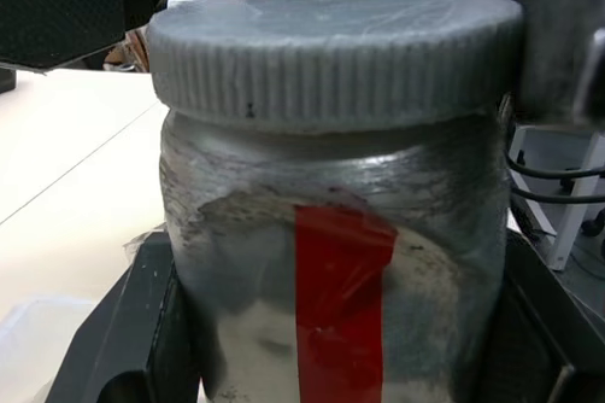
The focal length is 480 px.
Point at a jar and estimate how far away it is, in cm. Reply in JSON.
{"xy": [332, 308], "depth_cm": 6.0}
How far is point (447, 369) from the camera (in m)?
0.066
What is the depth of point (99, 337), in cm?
6.3
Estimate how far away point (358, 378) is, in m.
0.065
